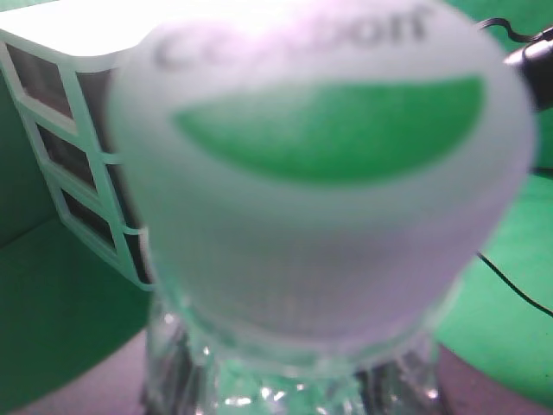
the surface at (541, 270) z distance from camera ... 0.558 m
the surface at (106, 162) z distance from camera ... 0.434 m
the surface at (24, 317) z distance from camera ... 0.506 m
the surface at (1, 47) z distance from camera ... 0.490 m
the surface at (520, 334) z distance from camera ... 0.481 m
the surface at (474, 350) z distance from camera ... 0.466 m
